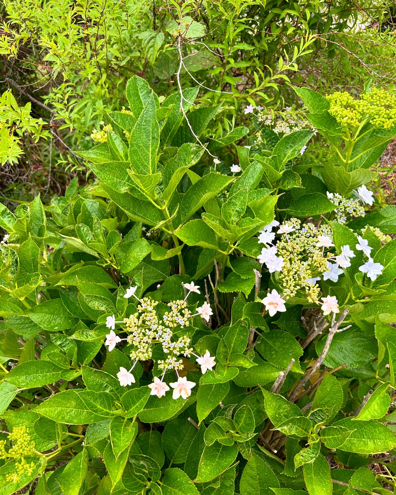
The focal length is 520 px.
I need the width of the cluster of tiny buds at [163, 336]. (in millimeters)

about 161 millimeters

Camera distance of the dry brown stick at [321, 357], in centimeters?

about 79.1 centimeters

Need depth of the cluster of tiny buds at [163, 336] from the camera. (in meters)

about 0.777 meters

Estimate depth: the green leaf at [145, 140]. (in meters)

about 0.780 meters

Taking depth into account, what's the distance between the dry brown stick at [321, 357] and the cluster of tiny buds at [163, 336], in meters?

about 0.242 meters

